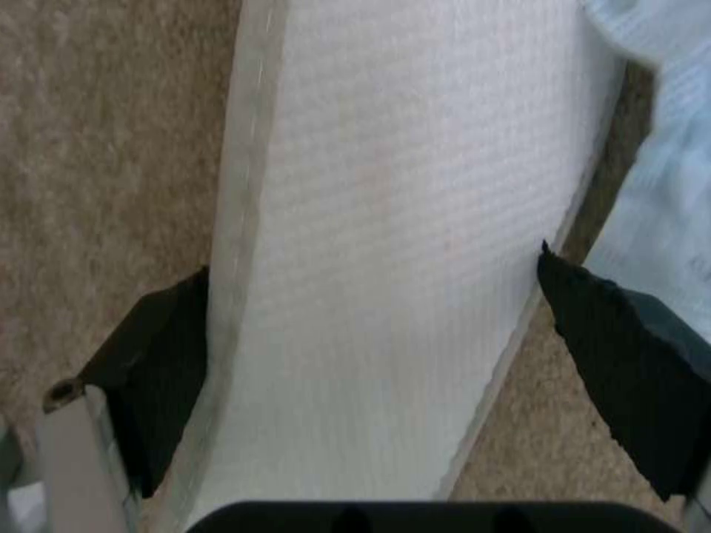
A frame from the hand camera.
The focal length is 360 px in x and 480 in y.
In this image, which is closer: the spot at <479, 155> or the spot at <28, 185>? The spot at <479, 155> is in front.
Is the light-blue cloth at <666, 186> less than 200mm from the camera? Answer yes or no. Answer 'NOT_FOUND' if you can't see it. Yes.
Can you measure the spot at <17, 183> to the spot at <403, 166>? That's roughly 145mm.
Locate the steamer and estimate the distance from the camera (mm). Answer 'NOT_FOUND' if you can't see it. NOT_FOUND
